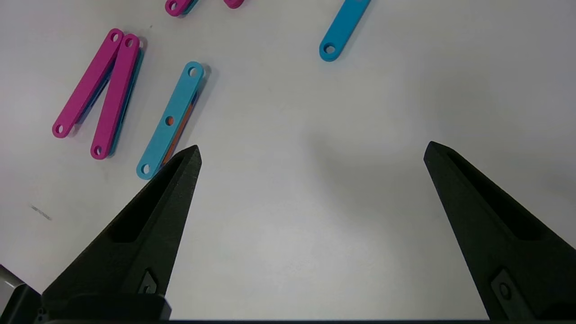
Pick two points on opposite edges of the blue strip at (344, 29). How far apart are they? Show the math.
Real size ≈ 1.9 cm
Opposite edges: (332, 22), (352, 33)
Size in pixels = √((352 - 332)² + (33 - 22)²) = 23 px
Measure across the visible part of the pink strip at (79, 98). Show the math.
Real size ≈ 12.8 cm
Opposite edges: (57, 136), (120, 31)
Size in pixels = √((120 - 57)² + (136 - 31)²) = 122 px
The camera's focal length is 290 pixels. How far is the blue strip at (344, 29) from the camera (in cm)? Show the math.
Depth = focal length × real size / size in pixels = 290 × 1.9 / 23 = 24.0 cm
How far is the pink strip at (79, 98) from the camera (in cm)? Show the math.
Depth = focal length × real size / size in pixels = 290 × 12.8 / 122 = 30.4 cm
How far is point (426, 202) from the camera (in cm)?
22.1
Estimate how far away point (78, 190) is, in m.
0.305
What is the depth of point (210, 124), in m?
0.272
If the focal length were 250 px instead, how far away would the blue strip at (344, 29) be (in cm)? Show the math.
Depth = focal length × real size / size in pixels = 250 × 1.9 / 23 = 20.7 cm
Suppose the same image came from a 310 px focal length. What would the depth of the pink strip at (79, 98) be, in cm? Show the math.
Depth = focal length × real size / size in pixels = 310 × 12.8 / 122 = 32.5 cm
